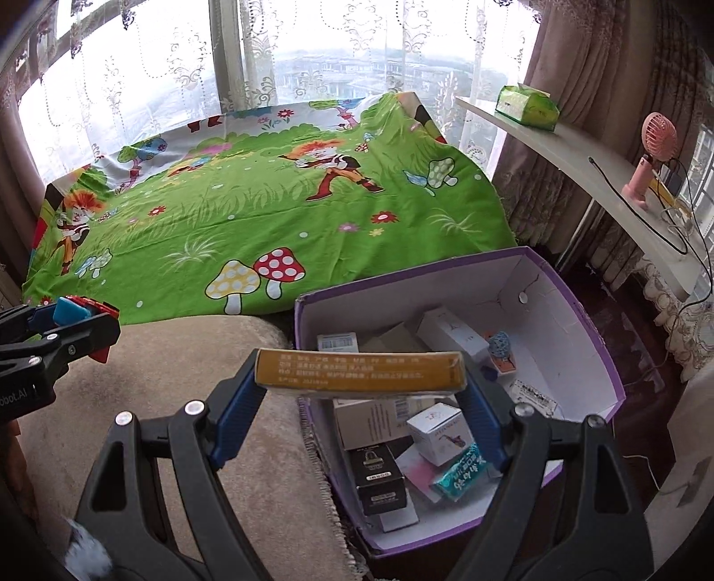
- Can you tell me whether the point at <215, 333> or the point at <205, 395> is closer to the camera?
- Looks like the point at <205, 395>.
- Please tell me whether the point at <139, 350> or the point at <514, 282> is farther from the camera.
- The point at <514, 282> is more distant.
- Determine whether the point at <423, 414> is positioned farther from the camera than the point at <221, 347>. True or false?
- true
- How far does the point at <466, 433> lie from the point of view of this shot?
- Estimated at 20.5cm.
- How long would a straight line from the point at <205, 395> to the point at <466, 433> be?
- Roughly 21.2cm.
